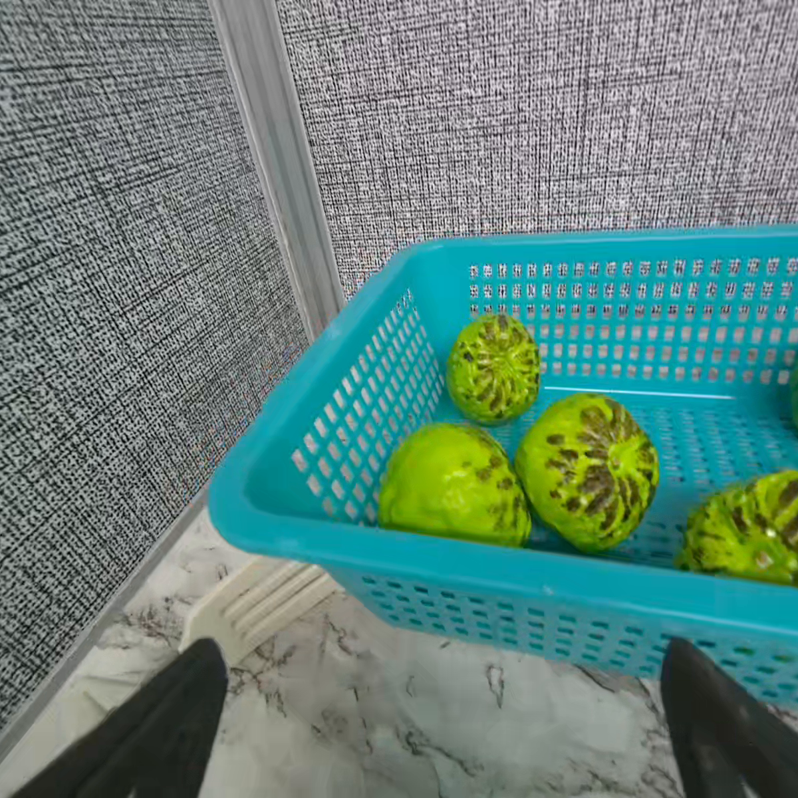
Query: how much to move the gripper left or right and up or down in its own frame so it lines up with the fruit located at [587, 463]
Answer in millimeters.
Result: 70 mm right, 24 mm down.
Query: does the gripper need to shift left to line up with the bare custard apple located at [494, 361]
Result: No.
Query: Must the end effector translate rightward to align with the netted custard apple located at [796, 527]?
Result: Yes.
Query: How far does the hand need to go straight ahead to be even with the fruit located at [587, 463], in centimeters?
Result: 10.7 cm.
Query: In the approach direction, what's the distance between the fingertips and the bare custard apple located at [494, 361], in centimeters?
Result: 20.2 cm.
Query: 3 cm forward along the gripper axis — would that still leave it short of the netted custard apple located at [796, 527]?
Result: Yes.
